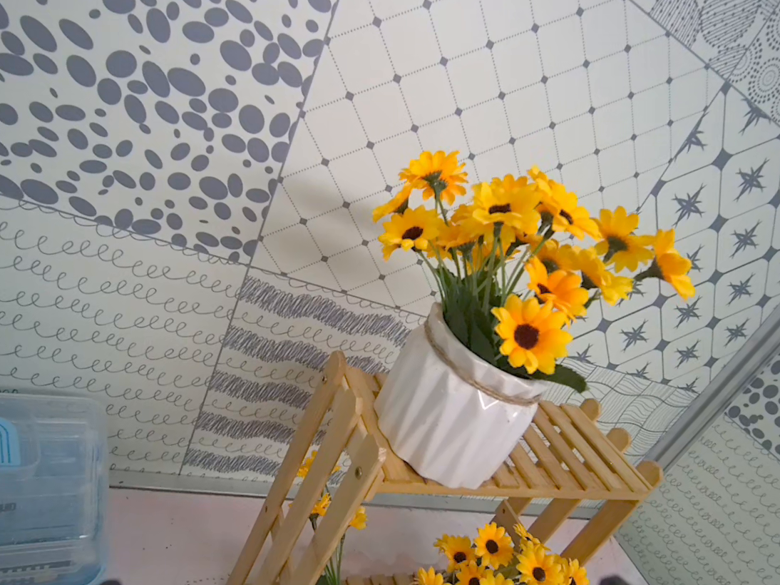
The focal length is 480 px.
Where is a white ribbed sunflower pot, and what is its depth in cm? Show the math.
Pixel: (453, 409)
Edges: (395, 363), (511, 452)
Size in pixels = √((511 - 395)² + (452 - 363)²) = 146 px
Actual size ≈ 8.6 cm
Depth = focal length · actual size / size in pixels = 480 · 8.6 / 146 = 28.3 cm
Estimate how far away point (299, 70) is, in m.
0.39
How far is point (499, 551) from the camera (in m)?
0.43
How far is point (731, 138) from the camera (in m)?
0.55
